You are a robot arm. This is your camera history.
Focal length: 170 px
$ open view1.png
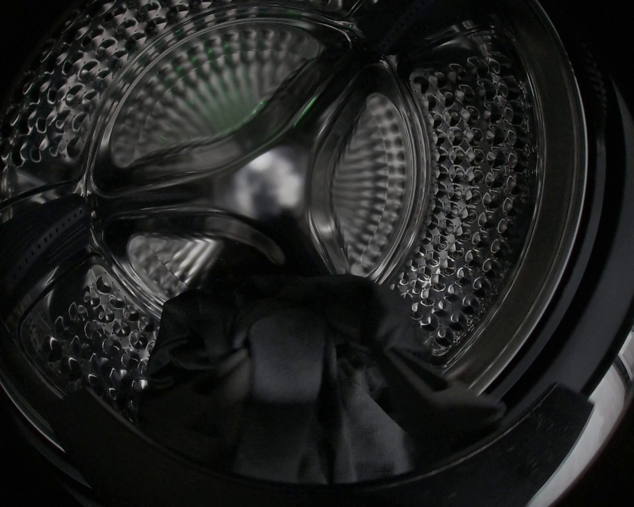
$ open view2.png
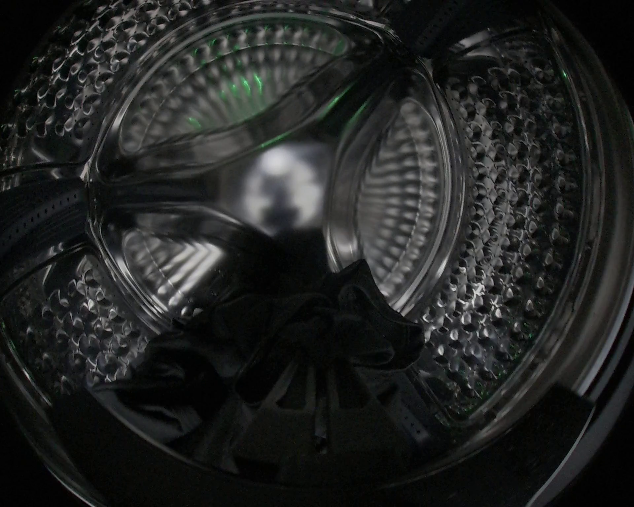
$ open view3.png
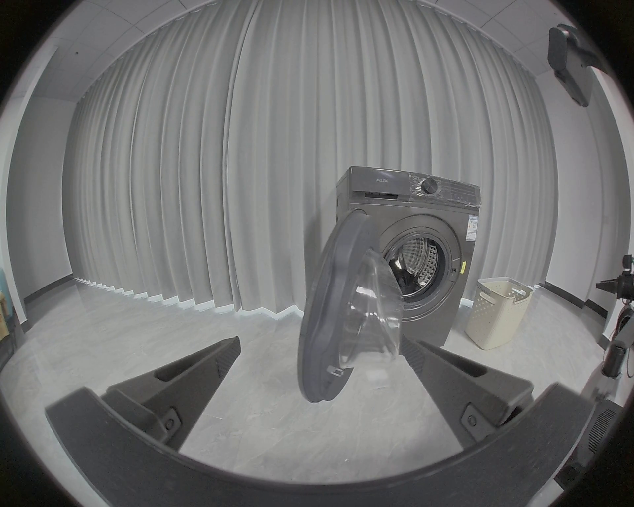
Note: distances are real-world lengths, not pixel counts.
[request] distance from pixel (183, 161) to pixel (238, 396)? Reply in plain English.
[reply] Measured in 3D, the distance from pixel (183, 161) to pixel (238, 396) is 53 in.
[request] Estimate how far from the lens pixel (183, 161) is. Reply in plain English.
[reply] Along the camera's viewing axis, pixel (183, 161) is 34 in out.
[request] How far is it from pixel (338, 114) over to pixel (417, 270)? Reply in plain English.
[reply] The straight-line distance between pixel (338, 114) and pixel (417, 270) is 39 in.
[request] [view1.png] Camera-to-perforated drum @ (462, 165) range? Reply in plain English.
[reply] The perforated drum @ (462, 165) appears at a camera distance of 6 in.
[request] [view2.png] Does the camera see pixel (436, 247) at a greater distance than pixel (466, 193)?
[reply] Yes
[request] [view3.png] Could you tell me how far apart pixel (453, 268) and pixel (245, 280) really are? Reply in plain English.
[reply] The vector from pixel (453, 268) to pixel (245, 280) has a length of 45 in.
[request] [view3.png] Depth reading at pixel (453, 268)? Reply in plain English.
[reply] Pixel (453, 268) has a depth from the camera of 24 in.
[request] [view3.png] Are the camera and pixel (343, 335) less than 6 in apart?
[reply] No
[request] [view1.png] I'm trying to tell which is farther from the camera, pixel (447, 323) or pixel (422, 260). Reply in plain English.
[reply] From the camera's viewpoint, the farther of pixel (447, 323) and pixel (422, 260) is pixel (422, 260).
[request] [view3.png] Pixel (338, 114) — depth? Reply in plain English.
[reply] From the lens, pixel (338, 114) is about 32 in away.
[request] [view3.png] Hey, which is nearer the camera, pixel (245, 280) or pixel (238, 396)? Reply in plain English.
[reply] Of pixel (238, 396) and pixel (245, 280), the one nearer the lens is pixel (238, 396).
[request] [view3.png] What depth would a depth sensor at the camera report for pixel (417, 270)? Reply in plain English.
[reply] From where the picture was taken, pixel (417, 270) is about 33 in away.
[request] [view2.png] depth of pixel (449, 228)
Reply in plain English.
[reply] Seen from the camera, pixel (449, 228) lies at a depth of 8 in.
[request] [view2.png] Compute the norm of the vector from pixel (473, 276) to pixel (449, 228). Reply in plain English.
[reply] As the crow flies, pixel (473, 276) to pixel (449, 228) is 3 in.
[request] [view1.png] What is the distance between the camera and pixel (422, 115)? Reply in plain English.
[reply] Seen from the camera, pixel (422, 115) lies at a depth of 7 in.
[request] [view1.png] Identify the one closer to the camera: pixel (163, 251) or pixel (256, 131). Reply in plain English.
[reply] For pixel (163, 251) versus pixel (256, 131), closer to the camera is pixel (256, 131).
